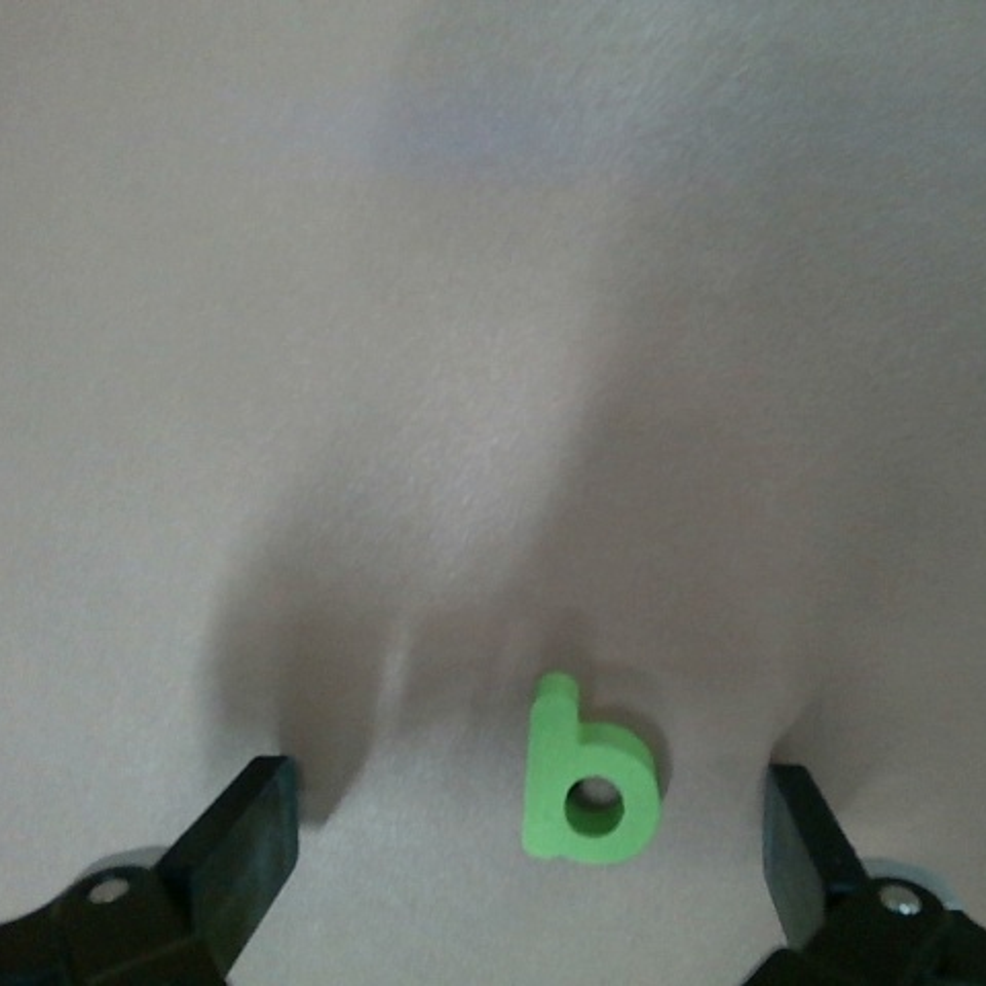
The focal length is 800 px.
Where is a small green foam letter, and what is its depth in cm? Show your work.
Pixel: (572, 750)
Endpoints: (526, 765), (655, 774)
Apparent span = sqrt((655 - 526)^2 + (774 - 765)^2) = 129 px
Real span: about 2.2 cm
Depth = focal length * real span / apparent span = 800 * 2.2 / 129 = 13.6 cm
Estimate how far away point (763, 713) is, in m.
0.142
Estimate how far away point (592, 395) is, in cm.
13.3
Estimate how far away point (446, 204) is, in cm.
12.9
